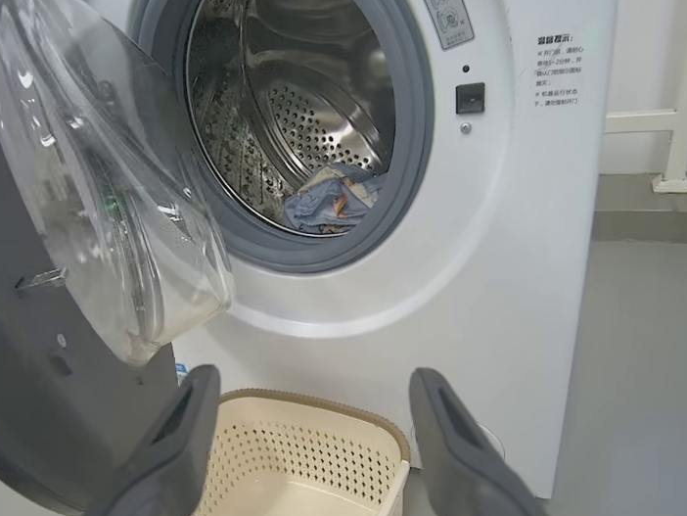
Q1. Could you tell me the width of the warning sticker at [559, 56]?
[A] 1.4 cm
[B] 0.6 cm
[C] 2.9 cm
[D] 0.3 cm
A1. C

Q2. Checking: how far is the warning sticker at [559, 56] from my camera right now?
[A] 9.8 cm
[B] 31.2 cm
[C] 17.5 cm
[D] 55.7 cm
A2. B

